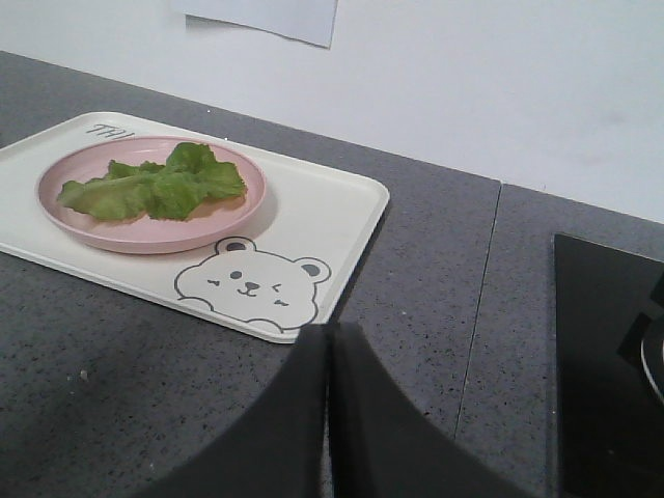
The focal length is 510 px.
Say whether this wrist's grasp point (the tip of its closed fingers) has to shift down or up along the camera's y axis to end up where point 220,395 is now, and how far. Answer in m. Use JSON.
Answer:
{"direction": "down", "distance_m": 0.073}

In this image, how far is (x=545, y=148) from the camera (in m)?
0.609

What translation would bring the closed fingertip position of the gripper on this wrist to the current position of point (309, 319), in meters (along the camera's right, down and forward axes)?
(-0.019, 0.036, 0.267)

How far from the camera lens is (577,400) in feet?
1.161

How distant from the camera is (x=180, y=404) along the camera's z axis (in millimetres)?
314

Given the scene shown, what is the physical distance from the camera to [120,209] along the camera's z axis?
442mm

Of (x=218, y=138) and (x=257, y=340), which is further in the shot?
(x=218, y=138)

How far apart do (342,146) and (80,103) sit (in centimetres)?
34.7

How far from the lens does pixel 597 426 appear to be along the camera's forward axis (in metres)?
0.337

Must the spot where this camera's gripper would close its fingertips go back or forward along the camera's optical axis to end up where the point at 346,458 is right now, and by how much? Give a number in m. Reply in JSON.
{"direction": "back", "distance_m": 0.041}

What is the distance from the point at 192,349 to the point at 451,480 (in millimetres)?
314

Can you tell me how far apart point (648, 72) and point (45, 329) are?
1.959 feet

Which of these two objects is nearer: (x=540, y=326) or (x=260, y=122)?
(x=540, y=326)

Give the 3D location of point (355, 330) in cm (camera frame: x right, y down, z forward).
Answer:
(0.4, 2.1, 11.0)

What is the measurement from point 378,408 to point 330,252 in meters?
0.381

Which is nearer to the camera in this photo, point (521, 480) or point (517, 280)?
point (521, 480)

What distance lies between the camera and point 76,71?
775 millimetres

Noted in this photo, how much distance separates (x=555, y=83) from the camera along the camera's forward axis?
22.47 inches

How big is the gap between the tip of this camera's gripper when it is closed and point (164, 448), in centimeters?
21.4

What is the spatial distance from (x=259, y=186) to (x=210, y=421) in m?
0.252

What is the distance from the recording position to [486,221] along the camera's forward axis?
55.3 cm

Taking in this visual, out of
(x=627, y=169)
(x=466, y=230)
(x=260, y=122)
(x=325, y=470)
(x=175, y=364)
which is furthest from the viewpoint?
(x=260, y=122)

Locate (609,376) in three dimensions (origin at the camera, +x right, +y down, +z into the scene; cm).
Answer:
(19.9, 10.5, 37.7)

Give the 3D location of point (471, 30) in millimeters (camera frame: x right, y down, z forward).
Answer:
(151, -221, 572)

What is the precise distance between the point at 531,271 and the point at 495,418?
0.622 feet

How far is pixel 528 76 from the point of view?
576 millimetres

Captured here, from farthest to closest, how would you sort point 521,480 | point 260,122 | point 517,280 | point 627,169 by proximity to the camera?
1. point 260,122
2. point 627,169
3. point 517,280
4. point 521,480
